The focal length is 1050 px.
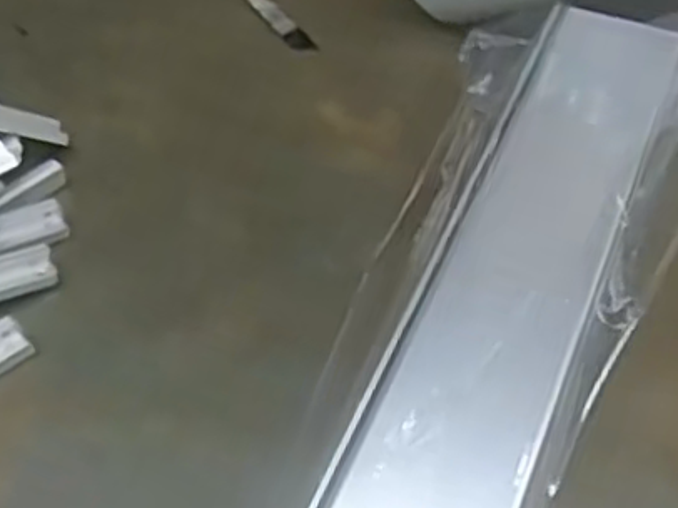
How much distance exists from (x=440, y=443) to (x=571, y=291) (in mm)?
110

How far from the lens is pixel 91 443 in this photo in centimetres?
54.6

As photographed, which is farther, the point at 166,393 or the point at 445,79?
the point at 445,79

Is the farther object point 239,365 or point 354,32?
point 354,32

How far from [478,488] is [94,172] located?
36.8 cm

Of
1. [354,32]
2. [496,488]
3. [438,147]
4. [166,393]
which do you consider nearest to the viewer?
[496,488]

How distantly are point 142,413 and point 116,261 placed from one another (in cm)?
12.5

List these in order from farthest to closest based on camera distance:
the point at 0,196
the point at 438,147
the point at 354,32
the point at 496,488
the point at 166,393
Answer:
the point at 354,32 → the point at 438,147 → the point at 0,196 → the point at 166,393 → the point at 496,488

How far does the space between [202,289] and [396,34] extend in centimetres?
27.5

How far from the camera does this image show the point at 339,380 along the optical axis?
0.570 meters

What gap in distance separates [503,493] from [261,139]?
1.168ft

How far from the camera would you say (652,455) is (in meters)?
0.566

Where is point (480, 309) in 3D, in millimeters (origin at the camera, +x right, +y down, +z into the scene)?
(67, 27, 504)

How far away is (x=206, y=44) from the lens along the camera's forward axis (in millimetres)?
780

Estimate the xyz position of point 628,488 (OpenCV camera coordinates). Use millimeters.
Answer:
(149, 121, 552)

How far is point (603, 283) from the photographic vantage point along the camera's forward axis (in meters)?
0.539

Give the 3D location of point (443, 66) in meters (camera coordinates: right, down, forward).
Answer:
(0.074, -0.135, 0.761)

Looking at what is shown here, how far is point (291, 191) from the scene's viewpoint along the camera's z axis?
2.277ft

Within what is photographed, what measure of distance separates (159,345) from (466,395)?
0.203m

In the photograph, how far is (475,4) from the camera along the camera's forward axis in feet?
2.428

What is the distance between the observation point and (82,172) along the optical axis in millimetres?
696

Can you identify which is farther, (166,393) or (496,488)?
(166,393)

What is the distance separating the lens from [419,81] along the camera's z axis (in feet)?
2.477
